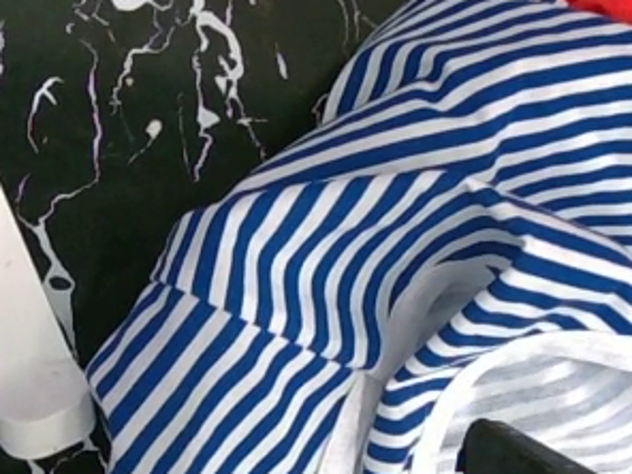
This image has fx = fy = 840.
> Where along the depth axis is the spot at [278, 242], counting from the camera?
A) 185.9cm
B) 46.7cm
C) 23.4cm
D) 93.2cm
C) 23.4cm
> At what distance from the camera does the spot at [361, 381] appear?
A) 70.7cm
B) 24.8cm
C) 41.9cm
B) 24.8cm
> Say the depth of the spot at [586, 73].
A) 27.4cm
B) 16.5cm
A) 27.4cm
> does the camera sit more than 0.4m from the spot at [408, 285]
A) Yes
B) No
B) No
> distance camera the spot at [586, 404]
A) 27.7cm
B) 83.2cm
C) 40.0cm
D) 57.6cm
A) 27.7cm
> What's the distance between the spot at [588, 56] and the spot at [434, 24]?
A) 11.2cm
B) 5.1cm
B) 5.1cm
